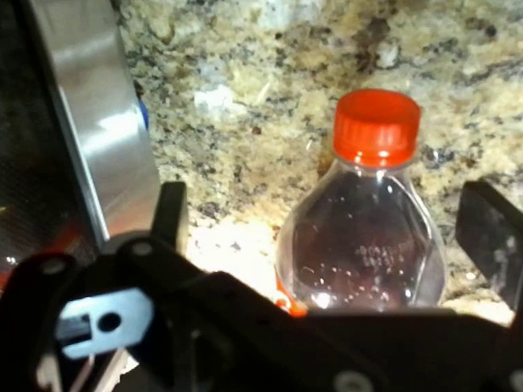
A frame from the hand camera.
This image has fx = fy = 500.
Q: If an object at the centre and the orange-red cap at 376,111 were listed from right to left, would the orange-red cap at 376,111 be listed before or after the centre object?
A: Before
Q: On which side should I place a label so it stays clear of the orange-red cap at 376,111, left or right?
A: Left
